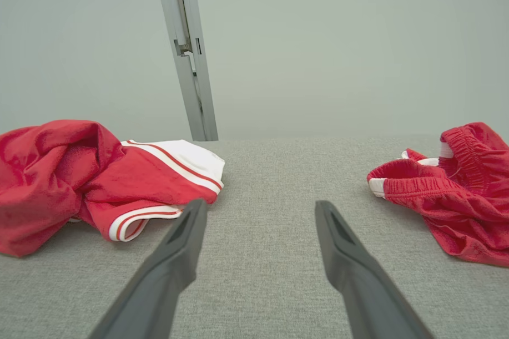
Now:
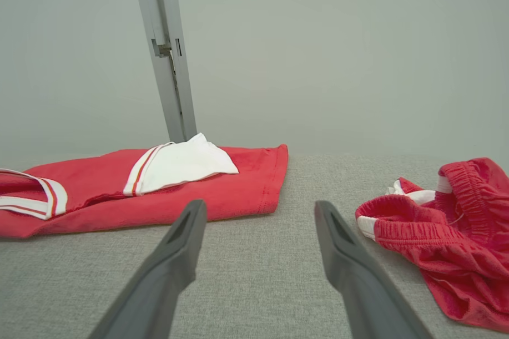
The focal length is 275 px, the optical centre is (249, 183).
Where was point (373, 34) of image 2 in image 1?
[381, 24]
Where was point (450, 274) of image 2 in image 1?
[450, 221]
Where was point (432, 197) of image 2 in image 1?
[436, 163]
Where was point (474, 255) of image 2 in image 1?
[469, 200]
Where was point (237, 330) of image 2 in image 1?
[270, 267]
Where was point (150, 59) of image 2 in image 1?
[172, 58]
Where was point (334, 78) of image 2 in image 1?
[345, 68]
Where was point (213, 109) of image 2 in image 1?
[231, 102]
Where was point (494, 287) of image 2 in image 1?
[489, 229]
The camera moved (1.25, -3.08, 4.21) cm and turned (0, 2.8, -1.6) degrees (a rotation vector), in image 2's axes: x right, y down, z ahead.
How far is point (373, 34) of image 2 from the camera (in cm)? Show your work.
Same point in image 1: (381, 24)
Lens distortion: small
With the camera's turn undone = (381, 24) rotated by (0, -2.8, 1.6) degrees = (369, 31)
Disparity in x = 369 − 373 = -4 px, too small to triangulate
Depth ≈ 57.8 cm
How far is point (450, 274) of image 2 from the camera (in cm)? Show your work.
Same point in image 1: (450, 221)
Lens distortion: small
With the camera's turn undone = (450, 221) rotated by (0, -2.8, 1.6) degrees = (429, 225)
Disparity in y = 225 − 274 = -49 px
Pixels from centre = 225 − 183 = 42 px
Depth = (focal length × move down − pixels from centre × move ahead) / disparity = (275 × (-3.08) − 42 × 4.21) / (-49) = (-847 − 176.82) / (-49) = -1023.82 / (-49) = 20.9 cm
